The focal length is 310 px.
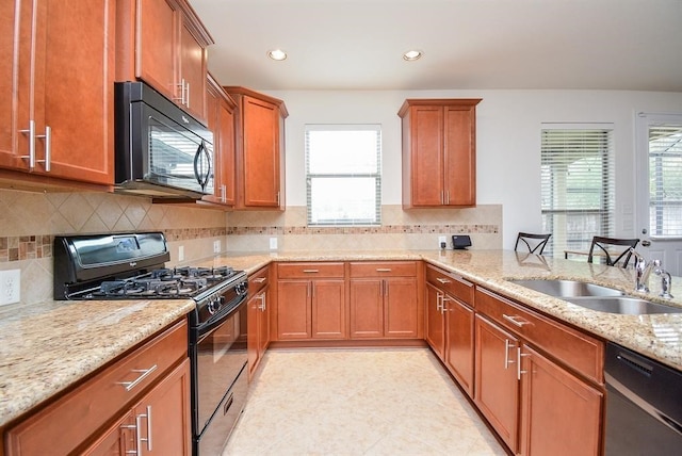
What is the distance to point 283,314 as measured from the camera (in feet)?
9.61

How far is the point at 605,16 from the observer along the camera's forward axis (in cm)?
236

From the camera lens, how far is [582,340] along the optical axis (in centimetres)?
107

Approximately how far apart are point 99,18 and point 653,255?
5.35 meters

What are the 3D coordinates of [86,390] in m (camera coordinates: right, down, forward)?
(-0.63, 0.40, 0.77)

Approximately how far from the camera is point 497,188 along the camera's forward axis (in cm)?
361

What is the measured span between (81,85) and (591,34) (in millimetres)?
3516

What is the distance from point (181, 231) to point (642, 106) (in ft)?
17.1

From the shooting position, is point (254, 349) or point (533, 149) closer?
point (254, 349)

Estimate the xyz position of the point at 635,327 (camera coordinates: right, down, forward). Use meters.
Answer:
(0.90, 0.30, 0.95)

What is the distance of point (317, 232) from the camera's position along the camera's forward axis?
3.55 m

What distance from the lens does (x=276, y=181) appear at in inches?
126

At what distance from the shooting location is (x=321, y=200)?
3.59 meters

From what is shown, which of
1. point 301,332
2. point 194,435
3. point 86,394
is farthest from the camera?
point 301,332

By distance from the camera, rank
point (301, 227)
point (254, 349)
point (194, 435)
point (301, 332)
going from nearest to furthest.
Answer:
point (194, 435), point (254, 349), point (301, 332), point (301, 227)

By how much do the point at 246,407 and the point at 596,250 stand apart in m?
3.99

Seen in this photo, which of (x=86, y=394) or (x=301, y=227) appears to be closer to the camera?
(x=86, y=394)

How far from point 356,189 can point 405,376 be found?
2.01m

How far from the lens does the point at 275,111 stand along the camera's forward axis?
318 cm

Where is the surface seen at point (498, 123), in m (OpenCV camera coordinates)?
(1.82, -1.22, 3.60)

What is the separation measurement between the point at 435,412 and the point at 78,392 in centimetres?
195

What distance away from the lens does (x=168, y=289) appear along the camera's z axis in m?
1.45
